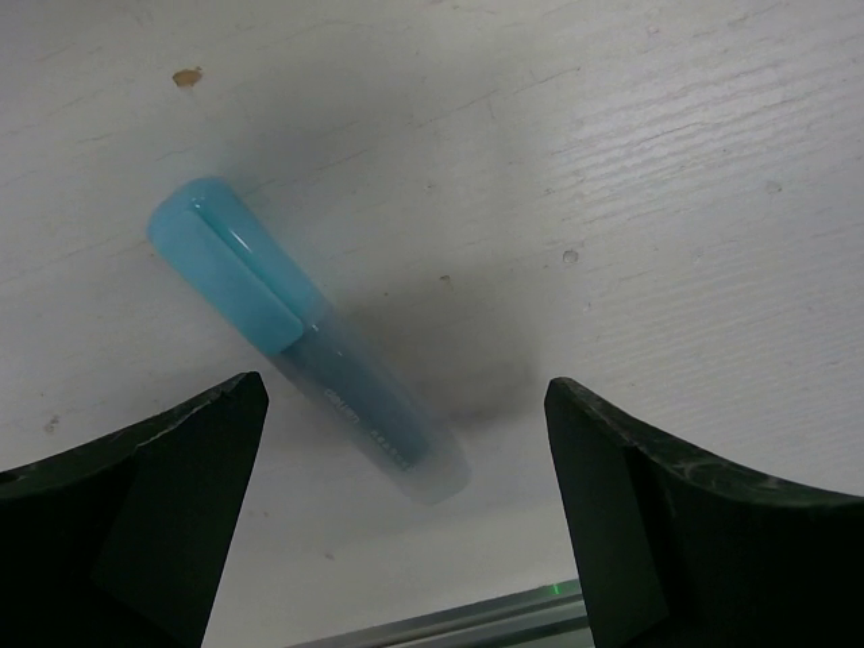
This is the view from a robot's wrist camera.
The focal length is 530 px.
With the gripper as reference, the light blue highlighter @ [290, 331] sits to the left.
